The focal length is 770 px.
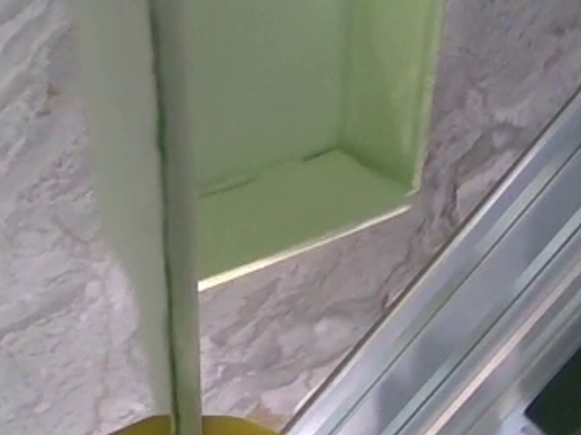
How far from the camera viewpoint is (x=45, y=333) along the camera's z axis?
28.8 centimetres

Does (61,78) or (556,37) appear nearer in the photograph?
(61,78)

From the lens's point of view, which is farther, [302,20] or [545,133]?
[545,133]

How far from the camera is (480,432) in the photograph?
38.5cm

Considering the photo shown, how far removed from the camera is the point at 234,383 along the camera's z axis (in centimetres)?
32.7

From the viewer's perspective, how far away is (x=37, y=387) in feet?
0.971

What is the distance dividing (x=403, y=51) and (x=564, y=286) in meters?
0.163

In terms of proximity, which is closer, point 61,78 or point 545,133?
point 61,78

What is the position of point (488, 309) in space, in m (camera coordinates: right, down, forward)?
(0.086, 0.040, 0.357)

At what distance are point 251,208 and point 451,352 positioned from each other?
0.141 meters

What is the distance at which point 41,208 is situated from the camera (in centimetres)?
26.9

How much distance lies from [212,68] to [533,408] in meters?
0.236

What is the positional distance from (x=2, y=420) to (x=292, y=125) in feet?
0.538

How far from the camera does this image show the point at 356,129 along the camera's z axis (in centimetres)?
28.0

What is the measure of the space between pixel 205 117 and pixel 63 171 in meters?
0.056

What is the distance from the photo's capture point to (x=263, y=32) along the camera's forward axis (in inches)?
9.96

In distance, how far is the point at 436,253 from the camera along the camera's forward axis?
336 millimetres

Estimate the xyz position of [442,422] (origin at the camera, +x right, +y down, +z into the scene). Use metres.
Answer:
(0.069, 0.095, 0.374)

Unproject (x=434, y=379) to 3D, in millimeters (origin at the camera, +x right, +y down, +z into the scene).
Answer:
(64, 73, 363)

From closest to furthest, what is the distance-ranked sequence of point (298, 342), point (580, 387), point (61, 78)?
point (61, 78), point (298, 342), point (580, 387)

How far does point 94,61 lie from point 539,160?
19.1 centimetres

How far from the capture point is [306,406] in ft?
1.131

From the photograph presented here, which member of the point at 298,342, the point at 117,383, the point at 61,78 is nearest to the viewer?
the point at 61,78
